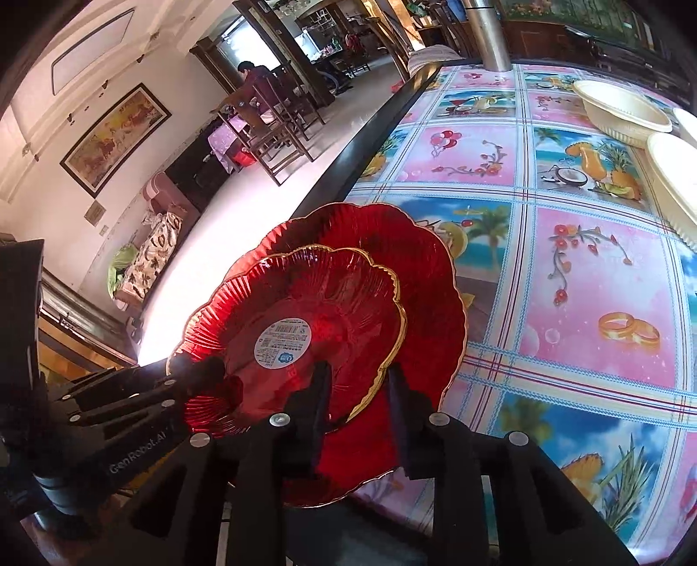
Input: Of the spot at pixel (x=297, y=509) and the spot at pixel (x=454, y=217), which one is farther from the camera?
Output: The spot at pixel (x=454, y=217), it's more distant.
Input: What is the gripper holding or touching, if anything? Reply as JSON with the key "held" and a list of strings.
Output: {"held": ["red scalloped dishes with gold rims"]}
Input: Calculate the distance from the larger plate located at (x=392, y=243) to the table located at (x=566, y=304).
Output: roughly 121 millimeters
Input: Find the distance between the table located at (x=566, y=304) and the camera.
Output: 130 millimeters, roughly.
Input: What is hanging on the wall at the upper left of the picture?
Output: It is a framed picture with a dark frame.
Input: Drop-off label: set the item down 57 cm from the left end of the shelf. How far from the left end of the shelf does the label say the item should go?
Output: The label says it should go 57 cm from the left end of the shelf.
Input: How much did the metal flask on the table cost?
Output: Can't tell from the photo.
